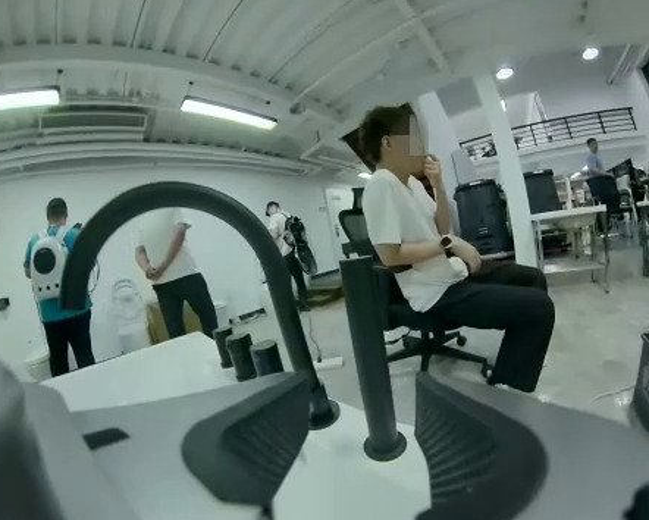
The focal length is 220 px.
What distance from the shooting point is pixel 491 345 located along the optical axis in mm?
1136

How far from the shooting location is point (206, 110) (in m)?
2.112

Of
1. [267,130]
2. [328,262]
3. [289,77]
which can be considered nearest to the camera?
[289,77]

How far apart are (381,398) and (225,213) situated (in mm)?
216

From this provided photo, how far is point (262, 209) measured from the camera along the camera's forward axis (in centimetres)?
399.7

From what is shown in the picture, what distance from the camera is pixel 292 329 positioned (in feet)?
0.757

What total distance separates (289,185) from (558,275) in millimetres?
4680

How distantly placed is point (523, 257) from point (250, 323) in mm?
3691

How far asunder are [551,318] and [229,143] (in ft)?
14.557

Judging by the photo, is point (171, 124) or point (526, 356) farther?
point (171, 124)

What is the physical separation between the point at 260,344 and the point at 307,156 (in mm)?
4273

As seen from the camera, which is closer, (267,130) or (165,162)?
(165,162)

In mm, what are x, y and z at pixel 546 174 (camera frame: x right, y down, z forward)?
(2591, -1070, 1755)

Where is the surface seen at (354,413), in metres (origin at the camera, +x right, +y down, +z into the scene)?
(0.033, 0.196, 0.246)

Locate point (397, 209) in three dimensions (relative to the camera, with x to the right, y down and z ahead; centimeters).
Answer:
(23.7, -17.0, 69.5)

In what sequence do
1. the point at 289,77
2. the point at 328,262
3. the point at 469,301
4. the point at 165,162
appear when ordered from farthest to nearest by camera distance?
the point at 328,262 > the point at 165,162 > the point at 289,77 > the point at 469,301

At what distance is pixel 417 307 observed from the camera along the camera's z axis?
874 mm

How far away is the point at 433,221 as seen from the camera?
0.859 meters

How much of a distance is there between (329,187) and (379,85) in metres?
2.776

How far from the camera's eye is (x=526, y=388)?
21.59 inches

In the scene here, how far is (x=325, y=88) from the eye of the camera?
2583 mm

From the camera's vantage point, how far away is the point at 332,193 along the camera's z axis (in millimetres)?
5227

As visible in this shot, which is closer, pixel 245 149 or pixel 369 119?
pixel 369 119
